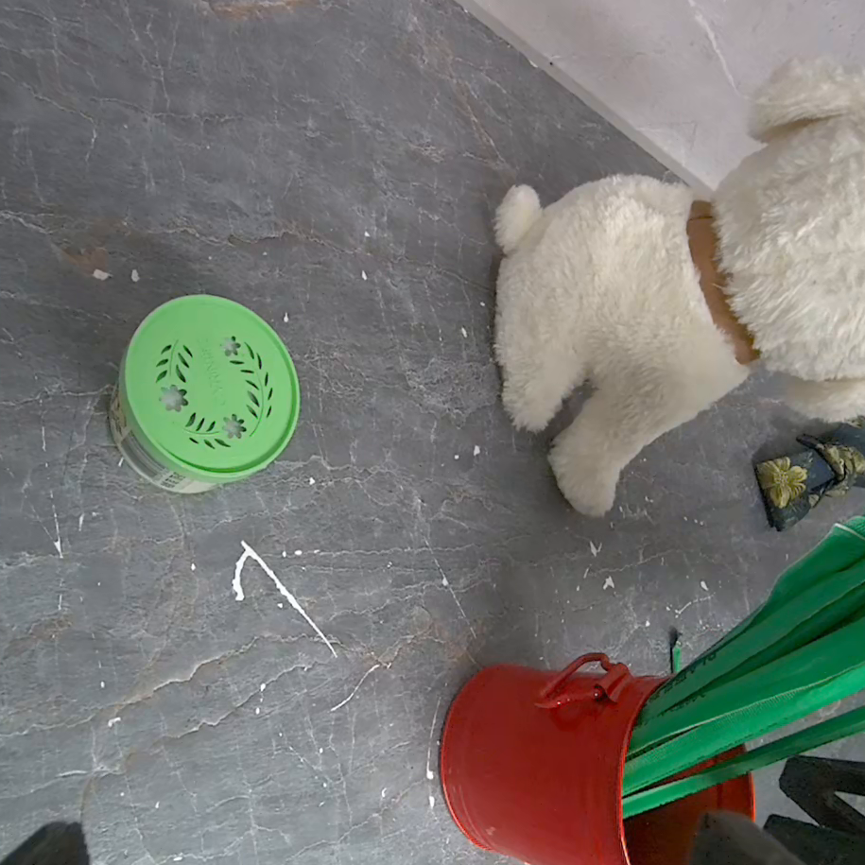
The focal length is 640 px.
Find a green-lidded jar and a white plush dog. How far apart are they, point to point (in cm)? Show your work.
Green-lidded jar: pixel (208, 383), depth: about 24.0 cm
White plush dog: pixel (844, 246), depth: about 27.5 cm
Gap across the image: about 27.2 cm
Depth gap = 27.5 - 24.0 = 3.5 cm
Straight-line distance = sqrt(gap across the image^2 + depth gap^2) = sqrt(27.2^2 + 3.5^2) = 27.4 cm
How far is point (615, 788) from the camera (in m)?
0.239
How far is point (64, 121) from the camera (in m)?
0.274
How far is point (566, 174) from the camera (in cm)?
46.3
